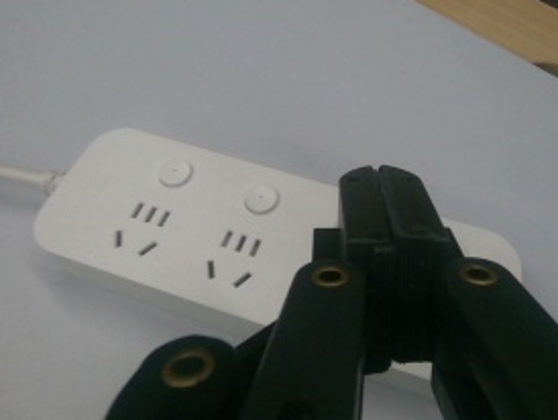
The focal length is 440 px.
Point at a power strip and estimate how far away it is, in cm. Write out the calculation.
Pixel: (182, 221)
Edges: (155, 301), (214, 154)
Apparent span = sqrt((214 - 155)**2 + (301 - 154)**2) = 158 px
True span ~ 6.9 cm
Distance from the camera = focal length * true span / apparent span = 440 * 6.9 / 158 = 19.2 cm
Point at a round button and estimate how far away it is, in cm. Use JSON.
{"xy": [263, 196], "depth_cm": 19.3}
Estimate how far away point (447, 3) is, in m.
0.336
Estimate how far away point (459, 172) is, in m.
0.243
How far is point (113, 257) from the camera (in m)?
0.177
